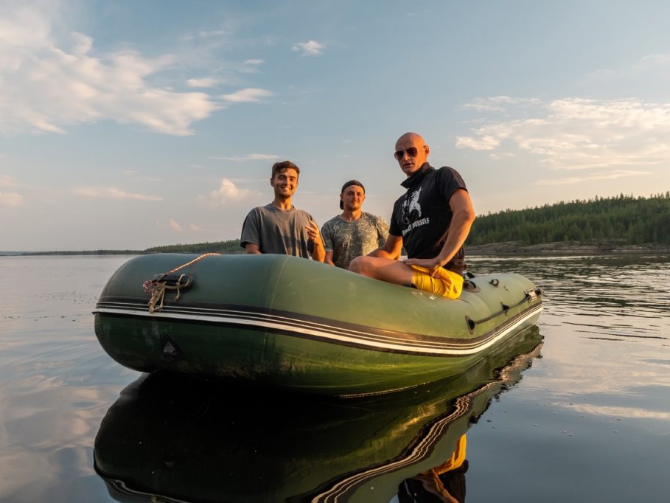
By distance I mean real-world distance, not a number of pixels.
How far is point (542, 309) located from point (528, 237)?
195ft

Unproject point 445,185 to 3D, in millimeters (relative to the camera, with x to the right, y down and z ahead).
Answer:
(925, -551, 3970)

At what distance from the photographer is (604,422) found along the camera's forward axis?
3.23 meters

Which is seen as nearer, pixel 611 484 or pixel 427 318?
pixel 611 484

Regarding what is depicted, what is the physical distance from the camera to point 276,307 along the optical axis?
3.23 m

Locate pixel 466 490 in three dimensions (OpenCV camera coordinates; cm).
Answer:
(65, 117, 234)

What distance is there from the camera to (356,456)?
276 cm

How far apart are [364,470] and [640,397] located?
2.55m

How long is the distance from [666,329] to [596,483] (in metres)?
5.19

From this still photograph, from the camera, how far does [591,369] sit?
4611 mm

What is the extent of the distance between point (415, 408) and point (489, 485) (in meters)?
1.23

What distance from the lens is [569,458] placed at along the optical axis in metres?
2.70

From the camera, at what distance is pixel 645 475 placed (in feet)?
8.11

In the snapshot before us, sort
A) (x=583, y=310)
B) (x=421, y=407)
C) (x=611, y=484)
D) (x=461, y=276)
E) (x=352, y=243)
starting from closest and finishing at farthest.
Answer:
(x=611, y=484), (x=421, y=407), (x=461, y=276), (x=352, y=243), (x=583, y=310)

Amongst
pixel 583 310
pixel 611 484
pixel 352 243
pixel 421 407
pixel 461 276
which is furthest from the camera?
pixel 583 310

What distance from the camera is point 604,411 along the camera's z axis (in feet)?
11.3

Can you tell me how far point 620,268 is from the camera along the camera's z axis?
21041mm

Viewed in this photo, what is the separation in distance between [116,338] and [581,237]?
62937 mm

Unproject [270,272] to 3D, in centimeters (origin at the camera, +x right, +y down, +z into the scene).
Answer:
(-46, 15, 337)

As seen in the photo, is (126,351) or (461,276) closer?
(126,351)

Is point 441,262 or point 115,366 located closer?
point 441,262

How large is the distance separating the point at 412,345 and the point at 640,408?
5.60ft

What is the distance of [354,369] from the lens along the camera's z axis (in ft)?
11.5
